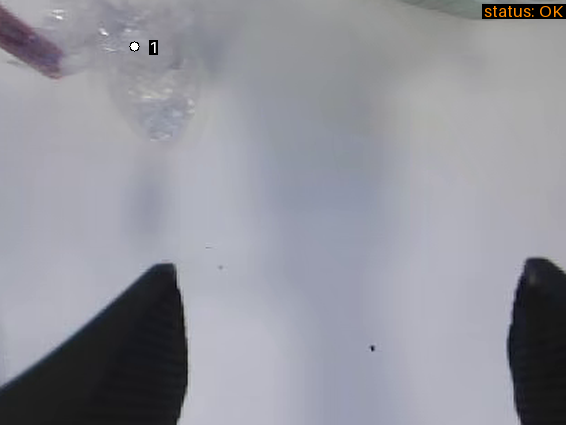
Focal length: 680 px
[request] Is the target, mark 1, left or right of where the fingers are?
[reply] left
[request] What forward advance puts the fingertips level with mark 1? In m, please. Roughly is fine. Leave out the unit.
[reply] 0.25
